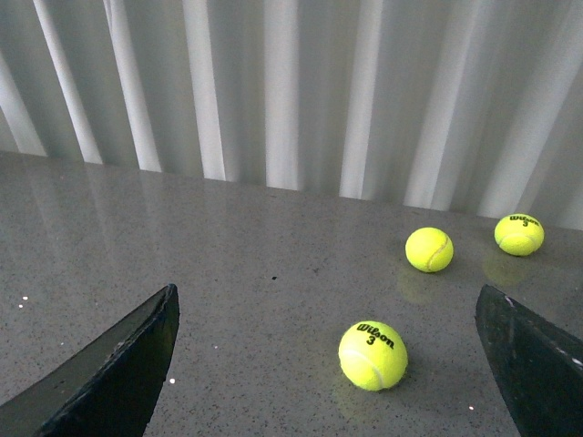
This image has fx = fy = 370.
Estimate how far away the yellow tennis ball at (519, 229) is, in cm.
62.3
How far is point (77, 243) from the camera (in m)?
0.587
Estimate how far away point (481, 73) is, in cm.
57.3
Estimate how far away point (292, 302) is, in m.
0.484
